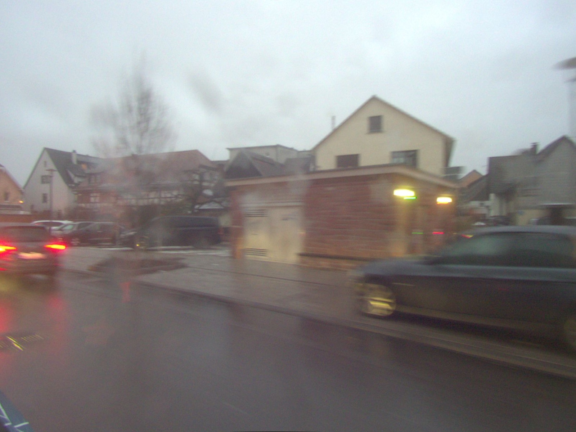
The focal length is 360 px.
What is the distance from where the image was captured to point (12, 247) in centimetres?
818

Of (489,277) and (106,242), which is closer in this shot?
(489,277)

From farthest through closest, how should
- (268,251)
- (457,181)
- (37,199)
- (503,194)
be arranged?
(37,199), (503,194), (457,181), (268,251)

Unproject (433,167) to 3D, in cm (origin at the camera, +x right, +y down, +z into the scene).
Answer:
(931, -300, 2324)

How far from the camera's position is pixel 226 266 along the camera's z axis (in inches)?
469

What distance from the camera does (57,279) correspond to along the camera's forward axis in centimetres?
880

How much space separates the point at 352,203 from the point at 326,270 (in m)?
2.08

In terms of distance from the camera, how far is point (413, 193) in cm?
1101

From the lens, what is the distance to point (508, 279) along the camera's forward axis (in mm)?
4411

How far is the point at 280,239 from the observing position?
12616mm

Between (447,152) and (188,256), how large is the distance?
17.2 m

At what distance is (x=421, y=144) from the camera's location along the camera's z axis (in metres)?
23.6

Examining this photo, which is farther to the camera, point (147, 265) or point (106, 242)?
point (106, 242)

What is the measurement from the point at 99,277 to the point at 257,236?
5.39m

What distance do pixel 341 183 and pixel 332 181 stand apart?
32 cm

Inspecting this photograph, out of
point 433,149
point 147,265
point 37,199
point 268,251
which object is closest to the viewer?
point 147,265

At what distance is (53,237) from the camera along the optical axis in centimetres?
876

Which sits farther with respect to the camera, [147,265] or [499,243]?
[147,265]

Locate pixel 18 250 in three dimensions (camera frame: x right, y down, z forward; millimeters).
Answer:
(-6338, 783, 8249)

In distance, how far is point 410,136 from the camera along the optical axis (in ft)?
78.4

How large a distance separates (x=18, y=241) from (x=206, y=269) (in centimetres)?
501

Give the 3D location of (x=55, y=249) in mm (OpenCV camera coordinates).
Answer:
(-5741, 802, 8709)

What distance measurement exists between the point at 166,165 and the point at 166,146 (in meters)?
0.64
